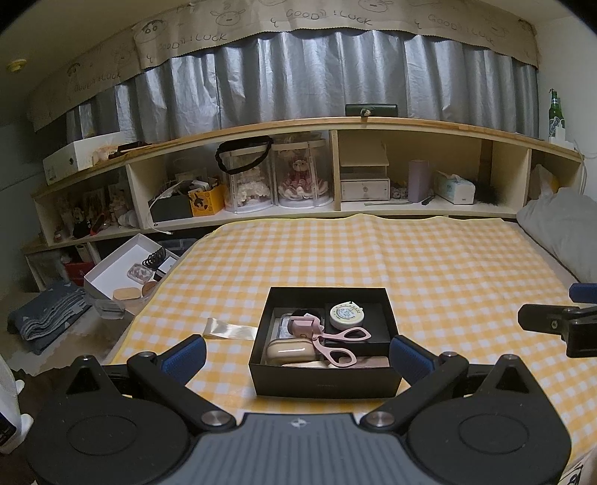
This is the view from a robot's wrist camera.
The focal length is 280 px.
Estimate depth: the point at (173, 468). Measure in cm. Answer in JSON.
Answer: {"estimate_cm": 4.1}
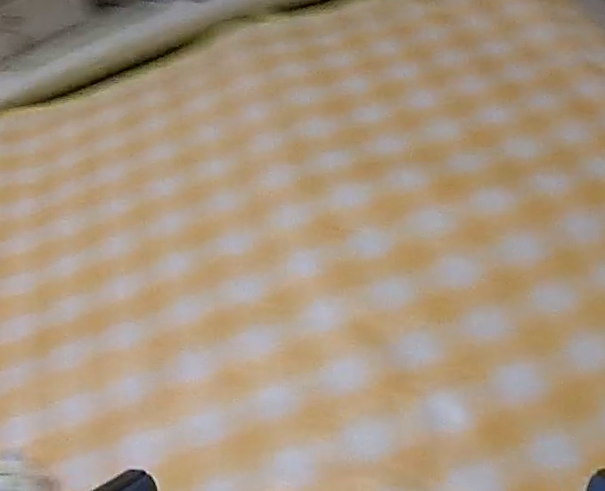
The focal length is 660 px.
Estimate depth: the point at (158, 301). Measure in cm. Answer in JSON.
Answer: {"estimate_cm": 39.8}
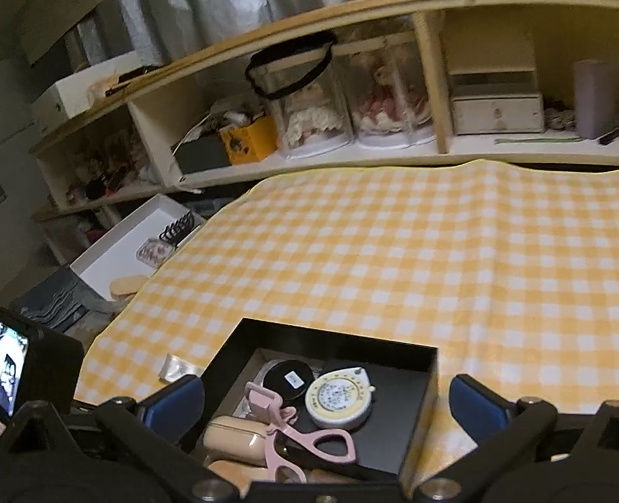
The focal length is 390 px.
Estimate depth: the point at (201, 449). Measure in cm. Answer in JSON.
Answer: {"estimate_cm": 31.4}
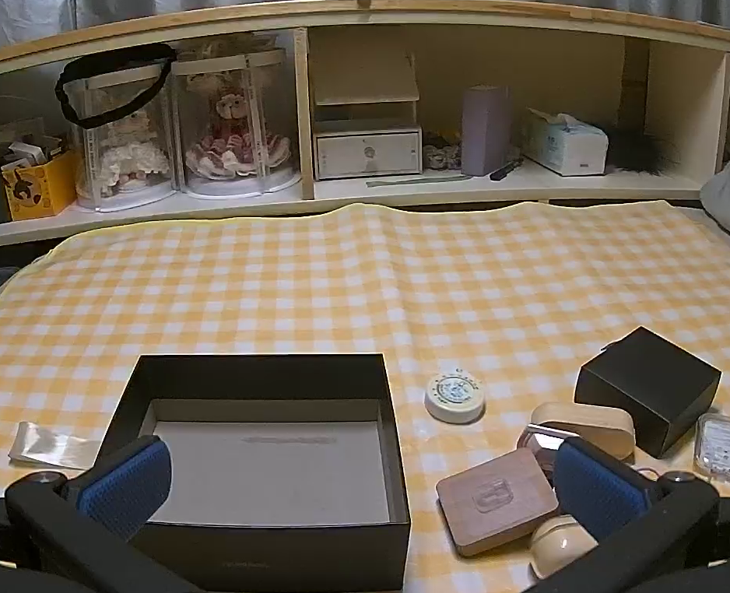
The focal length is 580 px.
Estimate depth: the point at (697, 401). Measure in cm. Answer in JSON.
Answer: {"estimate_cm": 42.9}
